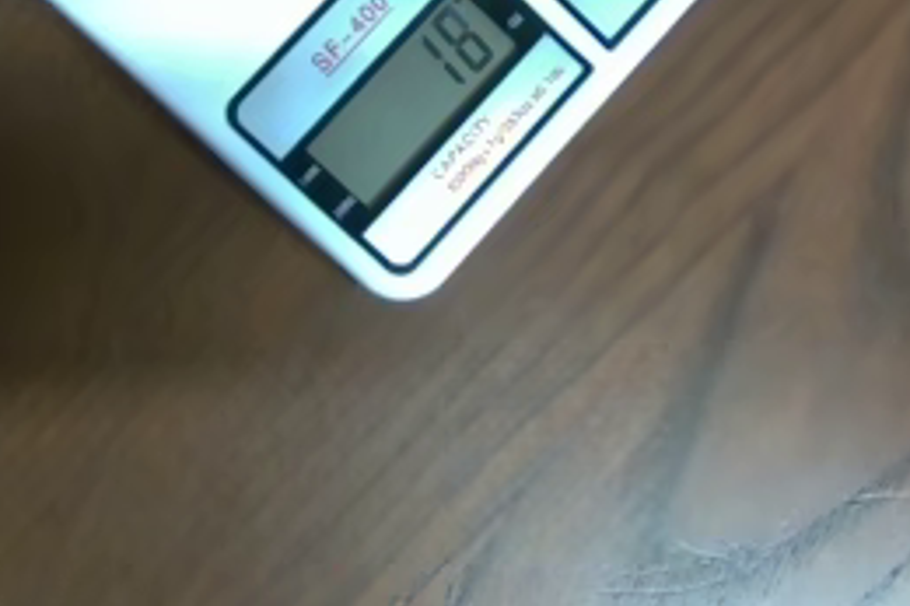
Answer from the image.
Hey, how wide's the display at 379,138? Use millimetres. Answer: 21
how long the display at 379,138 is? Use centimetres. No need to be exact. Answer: 5
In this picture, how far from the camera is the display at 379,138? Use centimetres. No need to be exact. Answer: 26
